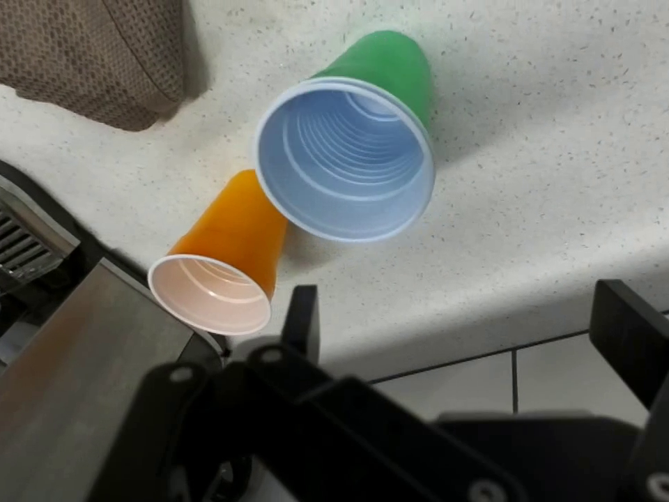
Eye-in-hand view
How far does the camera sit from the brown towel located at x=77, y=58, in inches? Its depth is about 13.3 inches.
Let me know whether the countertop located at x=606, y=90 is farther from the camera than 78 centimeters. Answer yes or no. No.
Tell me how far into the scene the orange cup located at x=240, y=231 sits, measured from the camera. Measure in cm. The depth is 35.8 centimeters.
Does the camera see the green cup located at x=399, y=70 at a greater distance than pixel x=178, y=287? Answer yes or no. No.
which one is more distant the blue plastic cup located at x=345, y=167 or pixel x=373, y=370 Pixel x=373, y=370 sits farther back.
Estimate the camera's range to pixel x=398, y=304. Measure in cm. The depth is 53.0 centimeters.
